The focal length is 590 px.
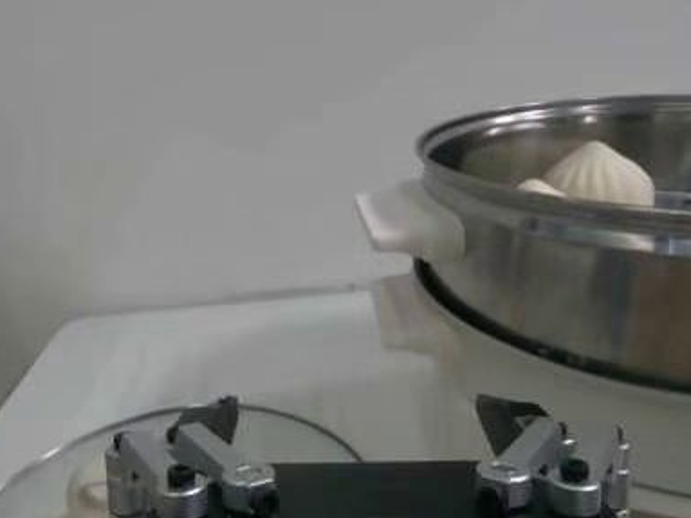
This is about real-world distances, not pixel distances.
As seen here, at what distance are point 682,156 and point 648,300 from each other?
269 millimetres

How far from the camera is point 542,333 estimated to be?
262 mm

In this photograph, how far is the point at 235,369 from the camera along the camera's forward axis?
0.542 m

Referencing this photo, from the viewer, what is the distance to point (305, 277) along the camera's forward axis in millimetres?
684

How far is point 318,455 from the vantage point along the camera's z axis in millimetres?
421

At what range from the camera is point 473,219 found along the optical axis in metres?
0.277

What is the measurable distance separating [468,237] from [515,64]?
395 mm

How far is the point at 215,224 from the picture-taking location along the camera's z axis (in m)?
0.651

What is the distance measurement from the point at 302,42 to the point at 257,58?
0.048 m

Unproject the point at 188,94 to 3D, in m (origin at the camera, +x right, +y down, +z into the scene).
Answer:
(-0.160, -0.166, 0.598)

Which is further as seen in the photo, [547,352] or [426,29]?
[426,29]

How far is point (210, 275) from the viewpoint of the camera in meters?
0.673

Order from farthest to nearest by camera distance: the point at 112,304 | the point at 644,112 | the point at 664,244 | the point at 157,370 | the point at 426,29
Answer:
the point at 112,304
the point at 426,29
the point at 157,370
the point at 644,112
the point at 664,244

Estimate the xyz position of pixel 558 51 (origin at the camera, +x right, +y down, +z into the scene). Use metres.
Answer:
(0.217, -0.211, 0.612)

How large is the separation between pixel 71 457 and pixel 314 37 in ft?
1.429

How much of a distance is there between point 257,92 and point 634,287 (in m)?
0.461

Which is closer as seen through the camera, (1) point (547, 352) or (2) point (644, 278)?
(2) point (644, 278)

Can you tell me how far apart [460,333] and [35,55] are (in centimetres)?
51.0

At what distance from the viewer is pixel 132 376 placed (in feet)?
1.774

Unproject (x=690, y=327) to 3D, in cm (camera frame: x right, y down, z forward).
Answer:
(12.9, 2.6, 22.4)

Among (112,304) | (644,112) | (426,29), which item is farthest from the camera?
(112,304)

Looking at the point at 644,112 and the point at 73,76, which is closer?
the point at 644,112

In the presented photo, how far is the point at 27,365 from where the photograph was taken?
693 mm
